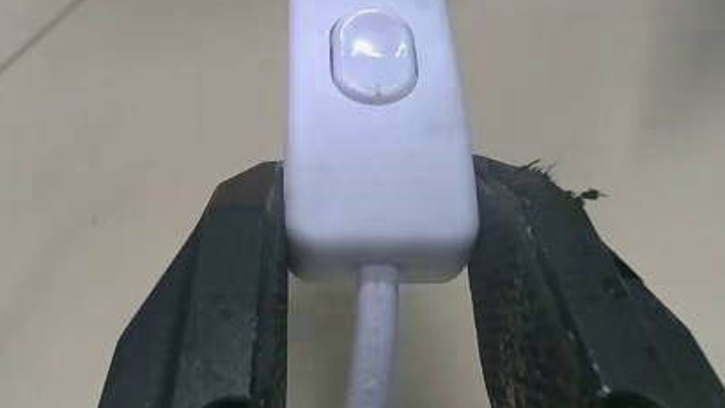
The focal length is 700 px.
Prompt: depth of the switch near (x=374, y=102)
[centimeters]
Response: About 9.0 cm.

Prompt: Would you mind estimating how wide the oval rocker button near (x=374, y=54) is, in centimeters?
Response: About 1.2 cm.

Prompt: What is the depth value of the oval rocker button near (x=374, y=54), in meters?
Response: About 0.094 m.

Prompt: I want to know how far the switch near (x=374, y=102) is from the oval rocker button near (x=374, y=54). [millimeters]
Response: About 7 mm.

